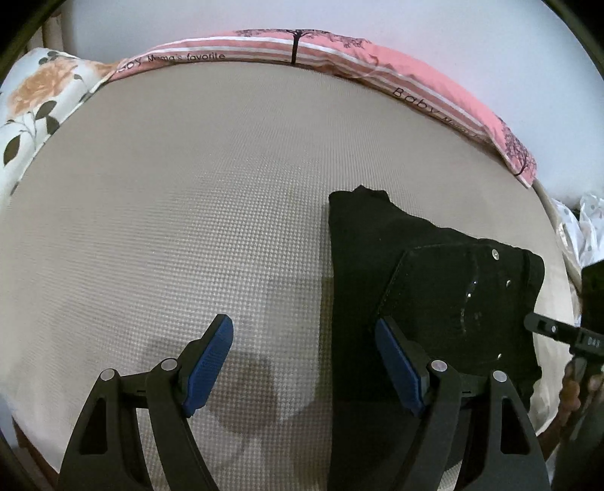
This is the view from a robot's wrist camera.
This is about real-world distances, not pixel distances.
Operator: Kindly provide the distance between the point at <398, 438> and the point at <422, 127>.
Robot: 411 mm.
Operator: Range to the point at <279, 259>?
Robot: 172 mm.
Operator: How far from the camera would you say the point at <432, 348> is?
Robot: 122 mm.
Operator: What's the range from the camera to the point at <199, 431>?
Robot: 112 mm.
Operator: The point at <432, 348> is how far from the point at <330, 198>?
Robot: 139 mm.
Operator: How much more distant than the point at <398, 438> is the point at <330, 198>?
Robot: 94 mm.
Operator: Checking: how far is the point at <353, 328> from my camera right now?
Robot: 133 mm.
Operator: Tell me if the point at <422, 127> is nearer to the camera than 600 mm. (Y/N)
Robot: Y.
